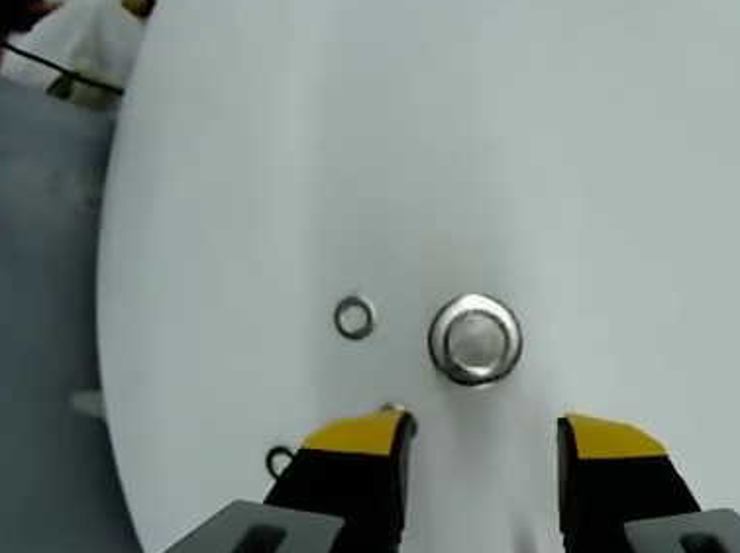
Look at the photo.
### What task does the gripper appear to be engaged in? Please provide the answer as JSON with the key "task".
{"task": "approaching small parts on a surface, possibly to pick one up"}

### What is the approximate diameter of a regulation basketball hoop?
A regulation basketball hoop has an inner diameter of approximately 46 centimetres (18 inches).

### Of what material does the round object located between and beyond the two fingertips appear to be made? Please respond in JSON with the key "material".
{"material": "metal"}

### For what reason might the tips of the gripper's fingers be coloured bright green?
The fingertips are yellow, not green.

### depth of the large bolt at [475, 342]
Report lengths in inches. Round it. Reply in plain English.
The camera is 6 inches from the large bolt at [475, 342].

